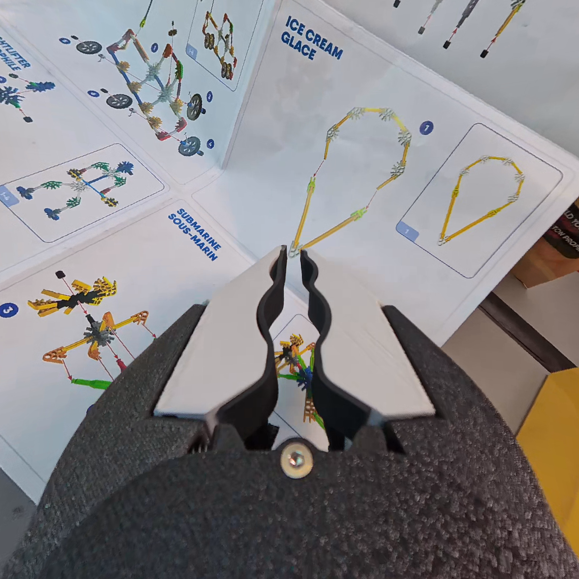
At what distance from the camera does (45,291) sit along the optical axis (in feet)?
0.469

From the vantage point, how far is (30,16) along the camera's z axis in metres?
0.205

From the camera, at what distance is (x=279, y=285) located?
110mm

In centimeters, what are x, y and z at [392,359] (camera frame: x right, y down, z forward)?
(2.8, 1.9, 7.7)

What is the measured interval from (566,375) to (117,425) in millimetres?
313

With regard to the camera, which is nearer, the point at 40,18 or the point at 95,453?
the point at 95,453

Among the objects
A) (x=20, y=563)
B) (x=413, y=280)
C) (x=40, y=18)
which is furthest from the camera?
(x=40, y=18)

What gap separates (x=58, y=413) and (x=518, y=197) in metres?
0.243

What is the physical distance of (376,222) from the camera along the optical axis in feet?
0.548

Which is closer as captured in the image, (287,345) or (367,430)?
(367,430)

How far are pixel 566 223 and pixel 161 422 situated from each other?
322mm

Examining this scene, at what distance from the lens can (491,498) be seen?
0.051 m

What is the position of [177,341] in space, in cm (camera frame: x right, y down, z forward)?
(-3.2, 1.5, 8.4)

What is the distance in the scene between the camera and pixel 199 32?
18.9 centimetres

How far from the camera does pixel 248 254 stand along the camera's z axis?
0.188 m

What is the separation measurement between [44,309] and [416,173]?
8.11 inches

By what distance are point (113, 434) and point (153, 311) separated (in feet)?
0.335

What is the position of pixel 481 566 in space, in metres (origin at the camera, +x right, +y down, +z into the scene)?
(0.028, 0.040, 0.041)

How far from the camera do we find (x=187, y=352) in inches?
3.14

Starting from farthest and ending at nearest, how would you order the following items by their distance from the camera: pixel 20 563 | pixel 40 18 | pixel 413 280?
pixel 40 18, pixel 413 280, pixel 20 563

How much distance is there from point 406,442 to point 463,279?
0.125 m

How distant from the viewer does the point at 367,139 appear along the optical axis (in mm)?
161
